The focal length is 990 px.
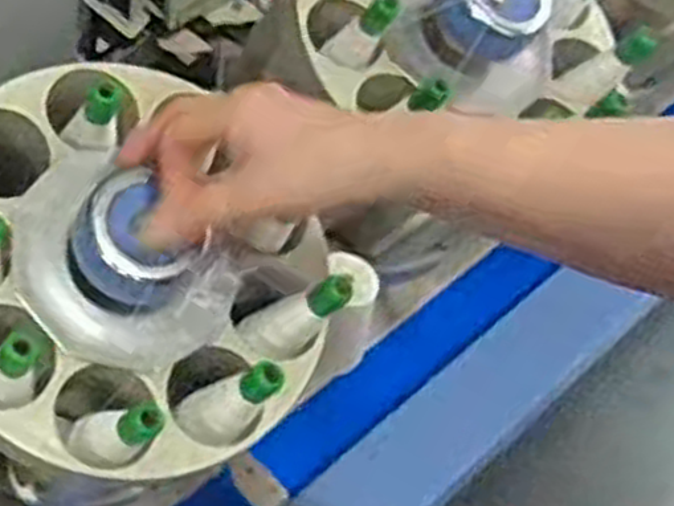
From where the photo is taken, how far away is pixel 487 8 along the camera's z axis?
70.4cm

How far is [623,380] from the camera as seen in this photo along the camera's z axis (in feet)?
4.829

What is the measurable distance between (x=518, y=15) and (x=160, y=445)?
0.388 meters

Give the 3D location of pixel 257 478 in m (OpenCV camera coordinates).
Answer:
(-0.088, 0.236, 1.040)

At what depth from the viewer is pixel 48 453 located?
0.499 m

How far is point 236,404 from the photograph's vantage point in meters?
0.547

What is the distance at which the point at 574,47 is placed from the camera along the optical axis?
799mm

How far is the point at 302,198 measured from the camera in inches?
19.22

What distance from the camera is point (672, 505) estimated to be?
4.927 feet

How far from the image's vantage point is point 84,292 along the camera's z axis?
0.532 meters

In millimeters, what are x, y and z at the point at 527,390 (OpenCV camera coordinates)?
(252, 193, 1481)

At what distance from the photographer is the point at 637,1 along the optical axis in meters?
0.910

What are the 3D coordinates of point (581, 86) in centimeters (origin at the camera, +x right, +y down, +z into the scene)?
(17.0, -12.1, 78.1)
